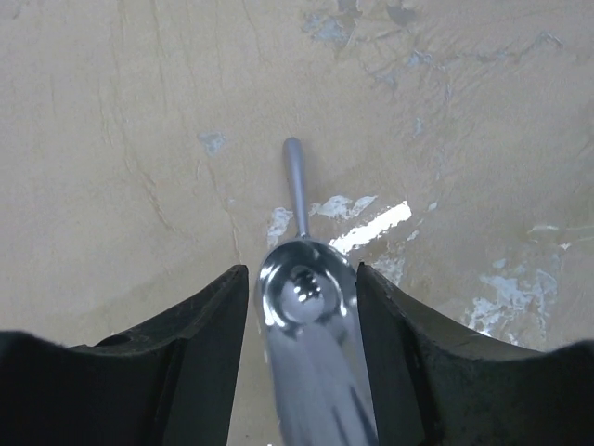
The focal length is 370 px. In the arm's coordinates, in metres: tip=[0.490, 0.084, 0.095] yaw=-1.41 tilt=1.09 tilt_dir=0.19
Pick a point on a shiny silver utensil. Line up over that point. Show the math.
Shiny silver utensil: pixel (306, 292)
Spot straight below the gripper: (309, 282)
Offset right in the image ≈ -0.002 m
Offset up in the image ≈ -0.006 m
Image right, in the arm's axes = (cos(yaw), sin(yaw)) = (cos(-1.41), sin(-1.41)) = (0.160, -0.987)
Image up, in the arm's axes = (-sin(yaw), cos(yaw)) = (0.987, 0.160)
Move = offset right * image right + offset up * image up = -0.002 * (0.160, -0.987) + (-0.006) * (0.987, 0.160) = (-0.006, 0.001) m
Target = tip + move = (0.490, 0.084) + (-0.006, 0.001) = (0.484, 0.085) m
Length of the move = sqrt((-0.006)^2 + 0.001^2) = 0.006 m
Lined up already (within 0.02 m)? 0.006 < 0.02, so yes
